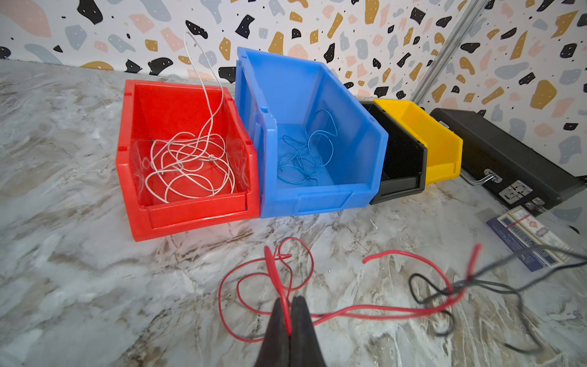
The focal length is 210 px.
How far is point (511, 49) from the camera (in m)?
0.54
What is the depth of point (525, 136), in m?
0.54
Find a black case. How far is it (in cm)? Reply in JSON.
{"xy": [494, 150], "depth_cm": 43.7}
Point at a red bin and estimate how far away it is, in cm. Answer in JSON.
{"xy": [164, 109], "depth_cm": 27.0}
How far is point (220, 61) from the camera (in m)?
0.47
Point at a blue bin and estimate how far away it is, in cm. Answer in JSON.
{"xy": [286, 88], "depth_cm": 35.8}
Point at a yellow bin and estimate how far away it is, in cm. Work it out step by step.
Location: (441, 140)
Opposite edges: (405, 100), (454, 178)
Size in pixels = sqrt((454 - 405)^2 + (178 - 100)^2) = 92 px
True size ≈ 18.2 cm
Depth = focal length * true size / size in pixels = 210 * 18.2 / 92 = 41.5 cm
